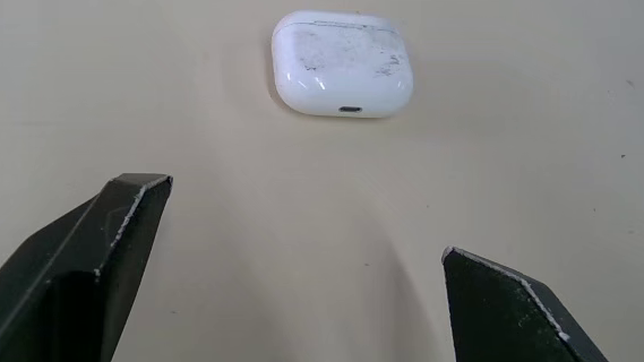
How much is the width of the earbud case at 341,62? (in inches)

approximately 1.8 inches

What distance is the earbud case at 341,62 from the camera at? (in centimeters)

approximately 13.9 centimeters

